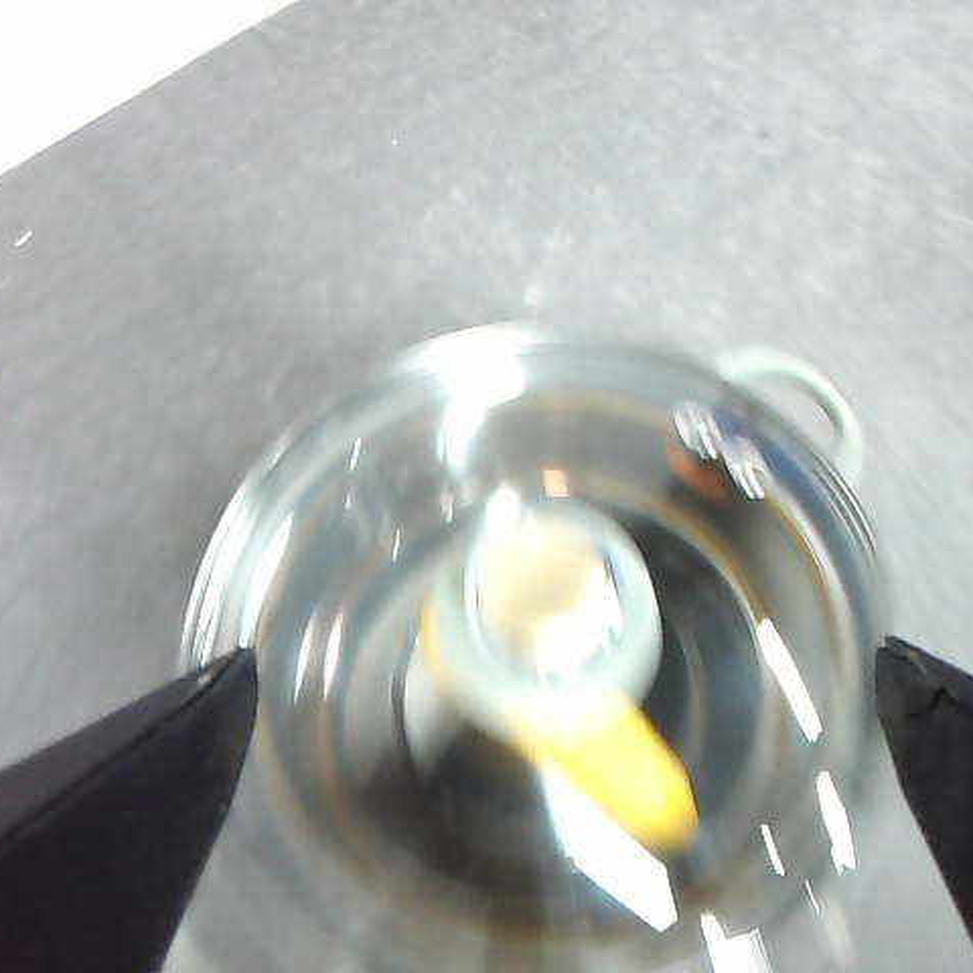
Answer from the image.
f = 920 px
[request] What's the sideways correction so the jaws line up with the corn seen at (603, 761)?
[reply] 0.013 m to the right
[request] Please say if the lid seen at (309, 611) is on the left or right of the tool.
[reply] left
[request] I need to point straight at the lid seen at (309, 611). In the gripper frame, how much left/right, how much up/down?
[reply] 0.101 m to the left and 0.100 m down
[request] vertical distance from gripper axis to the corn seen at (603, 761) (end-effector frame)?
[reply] 0.149 m down
